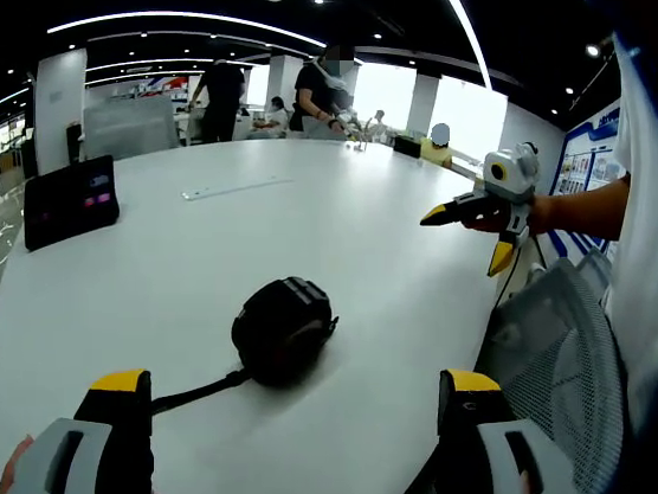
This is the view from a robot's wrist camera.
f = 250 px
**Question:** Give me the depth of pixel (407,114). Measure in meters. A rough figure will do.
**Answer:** 5.0

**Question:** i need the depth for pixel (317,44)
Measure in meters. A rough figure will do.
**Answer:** 4.3

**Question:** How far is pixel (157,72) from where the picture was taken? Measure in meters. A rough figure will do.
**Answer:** 4.1

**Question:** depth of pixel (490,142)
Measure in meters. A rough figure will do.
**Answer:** 4.1

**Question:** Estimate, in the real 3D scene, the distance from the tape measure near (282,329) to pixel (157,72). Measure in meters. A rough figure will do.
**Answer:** 7.4

